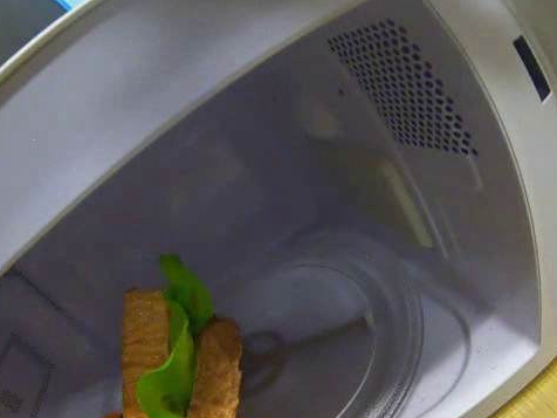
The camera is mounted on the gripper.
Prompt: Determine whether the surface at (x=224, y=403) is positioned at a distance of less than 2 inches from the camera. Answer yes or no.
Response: No

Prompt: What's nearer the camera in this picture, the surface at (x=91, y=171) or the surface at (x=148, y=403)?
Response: surface at (x=91, y=171)

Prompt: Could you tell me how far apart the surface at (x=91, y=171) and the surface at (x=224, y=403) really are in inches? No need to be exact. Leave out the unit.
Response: 4

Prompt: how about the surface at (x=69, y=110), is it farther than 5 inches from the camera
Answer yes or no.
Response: No

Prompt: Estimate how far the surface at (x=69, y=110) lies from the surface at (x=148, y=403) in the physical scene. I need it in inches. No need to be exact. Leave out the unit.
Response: 3

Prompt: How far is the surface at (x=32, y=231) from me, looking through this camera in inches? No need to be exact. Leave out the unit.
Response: 2

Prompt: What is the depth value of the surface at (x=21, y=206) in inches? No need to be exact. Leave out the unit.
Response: 2

